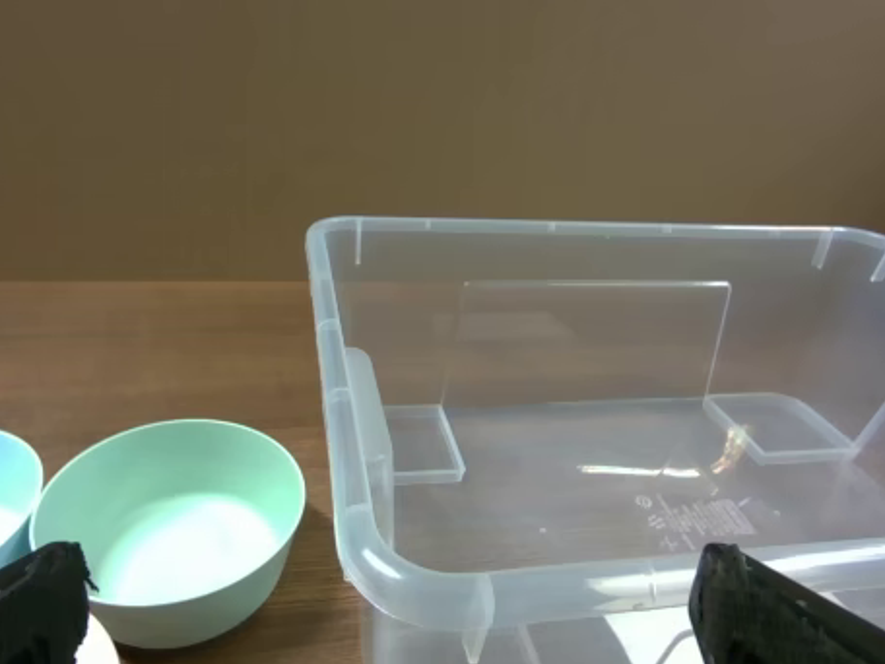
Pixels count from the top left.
If someone blew on the container at (627, 391) from the side facing away from the middle of the photo, which way would it drift in the image, right or left? Answer in JSON. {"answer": "left"}
Camera's-eye view: which sideways move, right or left, would carry the gripper clear of the pale green cup? Answer in JSON. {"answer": "right"}
